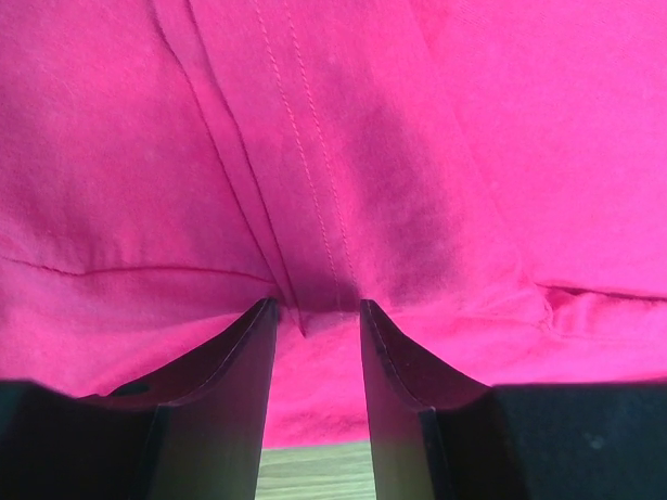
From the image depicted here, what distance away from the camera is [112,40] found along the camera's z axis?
0.347ft

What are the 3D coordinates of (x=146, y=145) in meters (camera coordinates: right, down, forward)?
(-0.053, -0.030, 0.120)

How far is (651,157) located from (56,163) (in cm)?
20.3

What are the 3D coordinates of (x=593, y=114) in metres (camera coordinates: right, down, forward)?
(0.089, -0.046, 0.144)

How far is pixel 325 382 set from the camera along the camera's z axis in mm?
195

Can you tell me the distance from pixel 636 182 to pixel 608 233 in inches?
0.91

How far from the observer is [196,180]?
0.129m

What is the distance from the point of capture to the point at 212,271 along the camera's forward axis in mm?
147

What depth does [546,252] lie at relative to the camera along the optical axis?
17.5cm

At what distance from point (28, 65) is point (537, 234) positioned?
174 millimetres

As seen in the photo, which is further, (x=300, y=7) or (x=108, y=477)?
(x=300, y=7)

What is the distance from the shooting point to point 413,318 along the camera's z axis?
0.174 m

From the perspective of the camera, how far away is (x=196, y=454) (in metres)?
0.063

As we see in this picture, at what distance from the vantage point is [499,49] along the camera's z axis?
0.412 feet

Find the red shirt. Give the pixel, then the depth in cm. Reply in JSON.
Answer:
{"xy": [343, 152], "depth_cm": 13.1}

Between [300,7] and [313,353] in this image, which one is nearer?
[300,7]

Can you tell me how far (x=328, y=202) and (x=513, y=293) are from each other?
83mm
